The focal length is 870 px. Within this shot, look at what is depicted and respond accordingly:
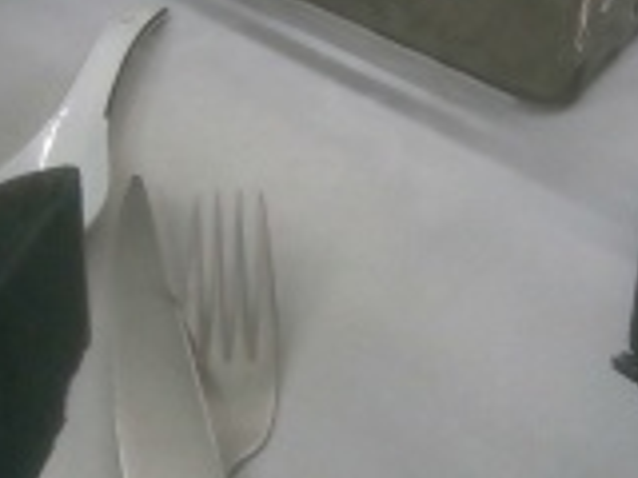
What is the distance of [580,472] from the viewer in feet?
0.609

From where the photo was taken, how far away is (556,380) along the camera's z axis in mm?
200

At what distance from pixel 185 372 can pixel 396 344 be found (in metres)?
0.050

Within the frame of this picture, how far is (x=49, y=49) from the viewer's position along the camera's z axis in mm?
299

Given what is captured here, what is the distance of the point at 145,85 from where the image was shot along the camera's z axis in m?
0.281

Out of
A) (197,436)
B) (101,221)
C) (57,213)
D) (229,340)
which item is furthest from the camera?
(101,221)

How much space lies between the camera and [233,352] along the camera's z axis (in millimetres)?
211

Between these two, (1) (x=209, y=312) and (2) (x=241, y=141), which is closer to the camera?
(1) (x=209, y=312)

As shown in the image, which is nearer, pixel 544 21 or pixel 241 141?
pixel 544 21

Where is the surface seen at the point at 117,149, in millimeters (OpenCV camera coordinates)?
(-62, -28, 263)

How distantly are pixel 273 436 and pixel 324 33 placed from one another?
14.5cm

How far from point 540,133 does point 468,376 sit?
0.270ft

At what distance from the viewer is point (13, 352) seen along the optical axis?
0.078m

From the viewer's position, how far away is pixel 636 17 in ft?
0.844

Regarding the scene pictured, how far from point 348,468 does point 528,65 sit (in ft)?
0.407

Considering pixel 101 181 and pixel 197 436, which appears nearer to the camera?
pixel 197 436

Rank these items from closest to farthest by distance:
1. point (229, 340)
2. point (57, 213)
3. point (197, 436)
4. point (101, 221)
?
point (57, 213) → point (197, 436) → point (229, 340) → point (101, 221)

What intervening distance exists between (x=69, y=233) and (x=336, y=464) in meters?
0.114

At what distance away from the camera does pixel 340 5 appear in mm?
287

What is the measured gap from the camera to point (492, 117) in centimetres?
25.5

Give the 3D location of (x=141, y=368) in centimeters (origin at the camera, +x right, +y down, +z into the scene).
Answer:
(-4.1, 3.0, 20.3)

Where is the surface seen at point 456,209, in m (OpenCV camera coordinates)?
(0.037, -0.008, 0.235)

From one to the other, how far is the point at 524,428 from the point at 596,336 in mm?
30
